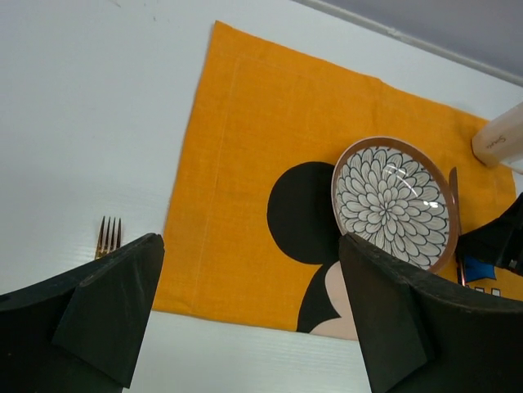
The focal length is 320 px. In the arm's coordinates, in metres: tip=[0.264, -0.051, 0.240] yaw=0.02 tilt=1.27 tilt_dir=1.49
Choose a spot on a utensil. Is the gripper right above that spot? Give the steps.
Utensil: at (108, 241)
Spot straight below the gripper: (200, 286)
Error right in the picture ~ -0.102 m
Error up in the picture ~ 0.045 m
Picture right, in the arm's axes = (cos(yaw), sin(yaw)) = (cos(0.02), sin(0.02)) = (1.000, 0.020)
Picture up, in the arm's axes = (-sin(yaw), cos(yaw)) = (-0.020, 1.000)
Move = error right * picture right + error up * picture up = -0.102 * (1.000, 0.020) + 0.045 * (-0.020, 1.000) = (-0.103, 0.043) m
Goal = tip + move = (0.264, -0.051) + (-0.103, 0.043) = (0.161, -0.008) m
Distance to move = sqrt((-0.103)**2 + 0.043**2) = 0.112 m
Lined up (within 0.02 m)? 0.112 >= 0.02, so no
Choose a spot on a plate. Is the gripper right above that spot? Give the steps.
Plate: at (393, 200)
Spot straight below the gripper: (200, 286)
Error right in the picture ~ 0.272 m
Error up in the picture ~ 0.128 m
Picture right, in the arm's axes = (cos(yaw), sin(yaw)) = (cos(0.02), sin(0.02)) = (1.000, 0.020)
Picture up, in the arm's axes = (-sin(yaw), cos(yaw)) = (-0.020, 1.000)
Move = error right * picture right + error up * picture up = 0.272 * (1.000, 0.020) + 0.128 * (-0.020, 1.000) = (0.269, 0.133) m
Goal = tip + move = (0.264, -0.051) + (0.269, 0.133) = (0.533, 0.082) m
Distance to move = sqrt(0.269**2 + 0.133**2) = 0.300 m
Lined up (within 0.02 m)? 0.300 >= 0.02, so no
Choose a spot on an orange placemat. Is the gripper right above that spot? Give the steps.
Orange placemat: at (279, 110)
Spot straight below the gripper: (200, 286)
Error right in the picture ~ 0.098 m
Error up in the picture ~ 0.249 m
Picture right, in the arm's axes = (cos(yaw), sin(yaw)) = (cos(0.02), sin(0.02)) = (1.000, 0.020)
Picture up, in the arm's axes = (-sin(yaw), cos(yaw)) = (-0.020, 1.000)
Move = error right * picture right + error up * picture up = 0.098 * (1.000, 0.020) + 0.249 * (-0.020, 1.000) = (0.093, 0.251) m
Goal = tip + move = (0.264, -0.051) + (0.093, 0.251) = (0.357, 0.200) m
Distance to move = sqrt(0.093**2 + 0.251**2) = 0.268 m
Lined up (within 0.02 m)? 0.268 >= 0.02, so no
